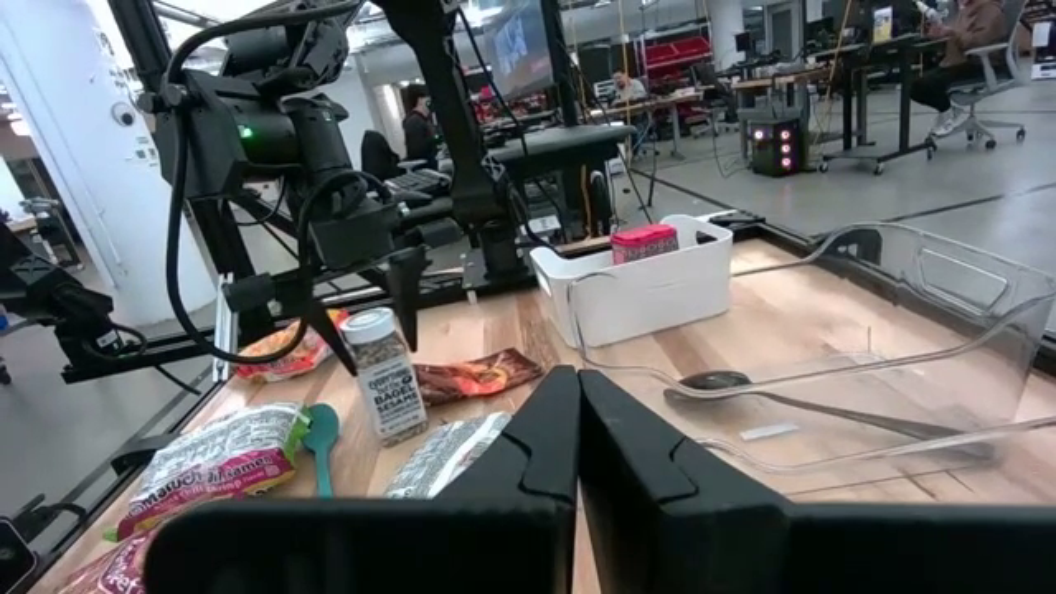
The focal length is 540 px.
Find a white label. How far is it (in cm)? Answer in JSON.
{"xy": [383, 383], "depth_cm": 42.7}
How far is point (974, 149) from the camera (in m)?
3.99
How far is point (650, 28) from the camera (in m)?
4.54
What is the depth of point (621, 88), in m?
4.65
